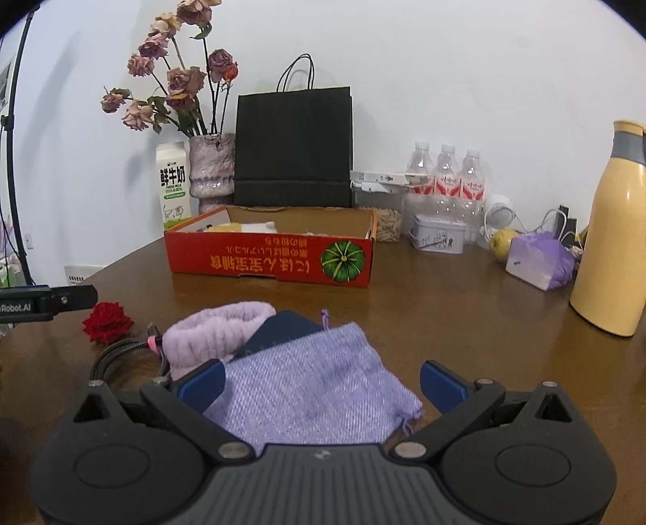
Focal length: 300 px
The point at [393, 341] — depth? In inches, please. Around 11.6in.
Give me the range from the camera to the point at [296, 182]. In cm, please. Depth: 58.4cm.
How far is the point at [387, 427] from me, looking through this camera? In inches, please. Looks like 6.9in.
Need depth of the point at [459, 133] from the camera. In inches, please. Its depth is about 22.6in.
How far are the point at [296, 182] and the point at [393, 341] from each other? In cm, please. About 41.7cm.
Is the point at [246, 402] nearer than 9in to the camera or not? Yep.
